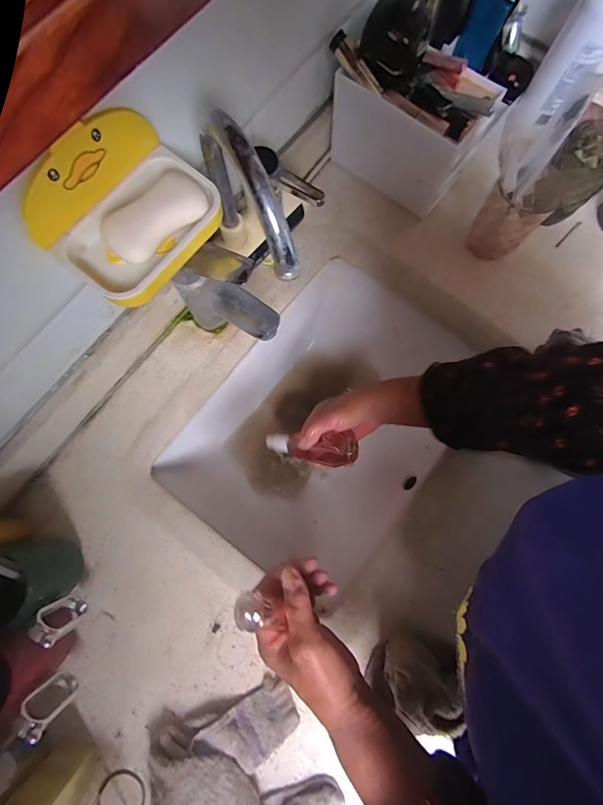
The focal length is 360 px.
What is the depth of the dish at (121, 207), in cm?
29.2
